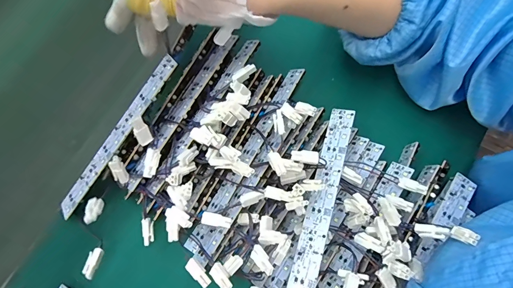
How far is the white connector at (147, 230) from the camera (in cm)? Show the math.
Endpoints: (147, 217), (147, 246)
Real span ≈ 2.8 cm
Apparent span = 246 - 217 = 29 px
Focal length ≈ 320 px
Distance = focal length × real span / apparent span = 320 × 2.8 / 29 = 30.9 cm
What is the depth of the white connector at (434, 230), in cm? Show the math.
Endpoints: (413, 229), (450, 233)
Real span ≈ 3.1 cm
Apparent span = √((450 - 413)² + (233 - 229)²) = 37 px
Distance = focal length × real span / apparent span = 320 × 3.1 / 37 = 26.8 cm
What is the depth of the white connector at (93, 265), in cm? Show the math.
Endpoints: (99, 247), (86, 278)
Real span ≈ 3.1 cm
Apparent span = √((99 - 86)² + (278 - 247)²) = 34 px
Distance = focal length × real span / apparent span = 320 × 3.1 / 34 = 29.2 cm
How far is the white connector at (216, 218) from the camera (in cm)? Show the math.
Endpoints: (201, 217), (232, 223)
Real span ≈ 2.7 cm
Apparent span = √((232 - 201)² + (223 - 217)²) = 32 px
Distance = focal length × real span / apparent span = 320 × 2.7 / 32 = 27.0 cm
